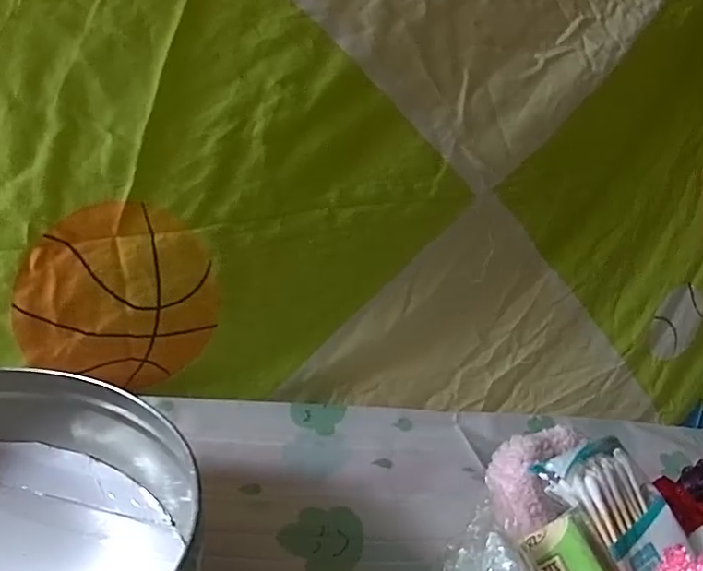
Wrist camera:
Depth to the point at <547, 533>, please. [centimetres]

22.7 centimetres

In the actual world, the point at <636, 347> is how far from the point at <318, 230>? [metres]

0.292 metres

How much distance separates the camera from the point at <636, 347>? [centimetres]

44.9 centimetres

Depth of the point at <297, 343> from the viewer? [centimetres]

40.7 centimetres

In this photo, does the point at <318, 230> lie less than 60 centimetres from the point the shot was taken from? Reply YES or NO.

YES

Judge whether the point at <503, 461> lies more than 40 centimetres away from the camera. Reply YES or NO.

NO

